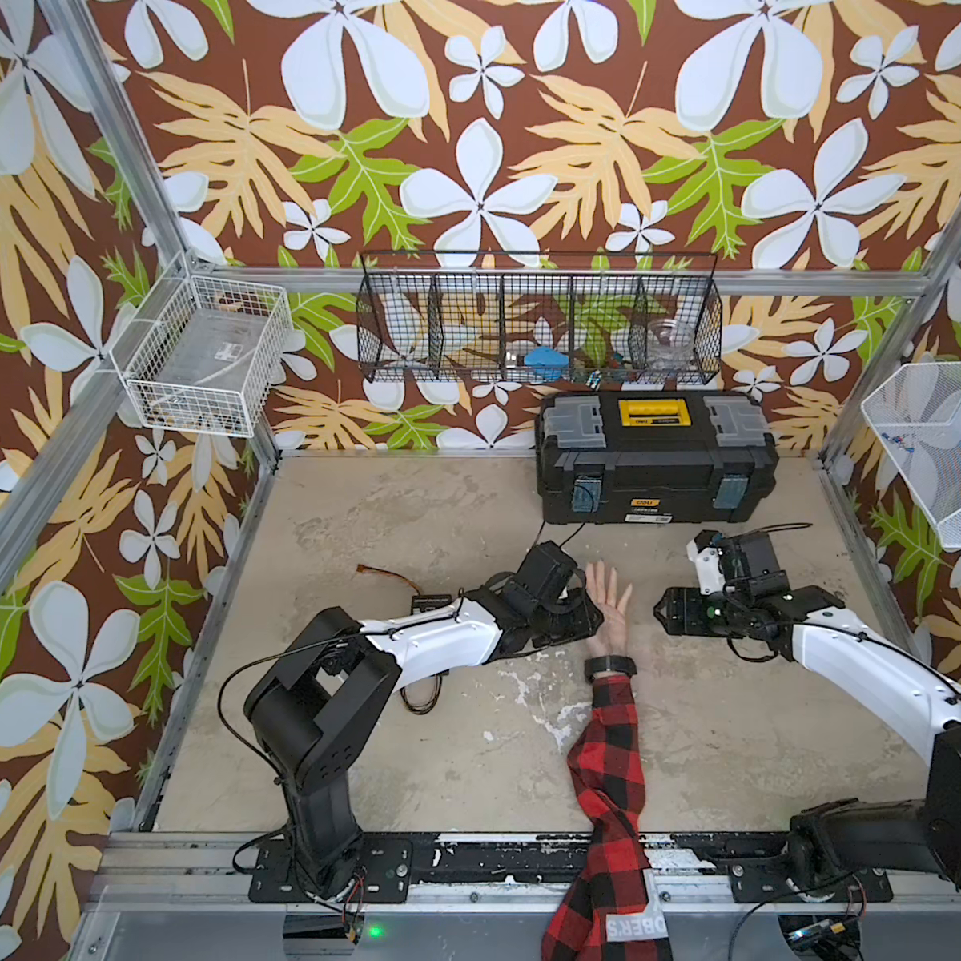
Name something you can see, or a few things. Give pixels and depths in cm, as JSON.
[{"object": "black wire basket", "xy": [504, 315], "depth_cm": 98.4}, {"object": "black deli toolbox", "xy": [603, 457], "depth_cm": 98.7}]
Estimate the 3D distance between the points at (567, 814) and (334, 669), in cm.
45.0
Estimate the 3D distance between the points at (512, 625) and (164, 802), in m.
0.58
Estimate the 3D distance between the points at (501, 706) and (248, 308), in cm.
75.5
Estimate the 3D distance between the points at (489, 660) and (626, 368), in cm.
55.5
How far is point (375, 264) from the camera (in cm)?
94.5
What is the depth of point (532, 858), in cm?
77.7
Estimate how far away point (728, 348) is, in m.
1.08
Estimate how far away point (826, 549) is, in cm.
109.3
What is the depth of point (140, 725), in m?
0.85
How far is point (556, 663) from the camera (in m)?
0.94
